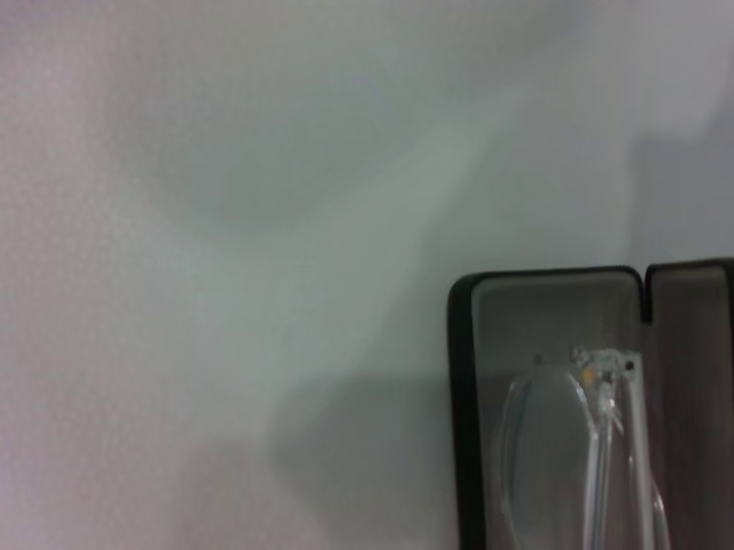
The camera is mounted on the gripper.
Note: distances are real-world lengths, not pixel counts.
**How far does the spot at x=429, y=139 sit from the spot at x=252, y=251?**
approximately 69 mm

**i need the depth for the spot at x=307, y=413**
approximately 210 mm

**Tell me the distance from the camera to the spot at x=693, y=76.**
approximately 266 mm

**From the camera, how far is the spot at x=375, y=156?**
approximately 221 mm

